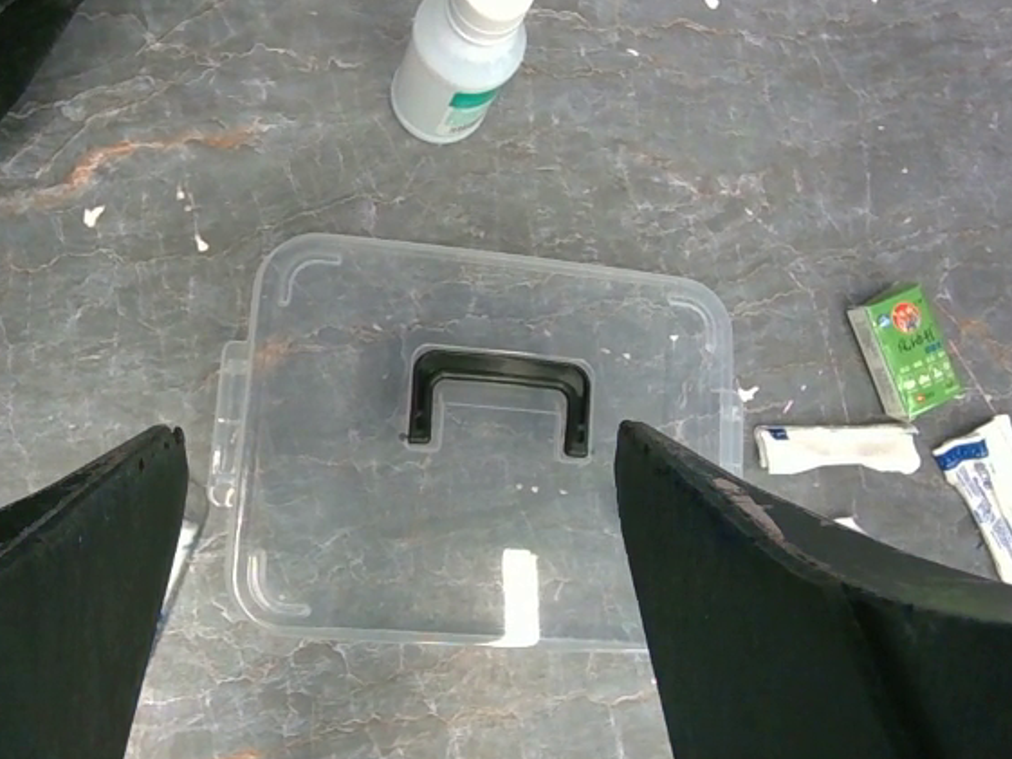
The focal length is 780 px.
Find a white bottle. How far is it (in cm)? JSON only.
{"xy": [466, 45], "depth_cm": 29.3}
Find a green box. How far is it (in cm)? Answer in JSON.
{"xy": [897, 332], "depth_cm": 37.5}
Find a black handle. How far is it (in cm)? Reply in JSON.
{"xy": [525, 370], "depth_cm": 33.4}
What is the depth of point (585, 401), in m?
0.337
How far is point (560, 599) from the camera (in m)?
0.351
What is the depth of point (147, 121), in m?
0.345
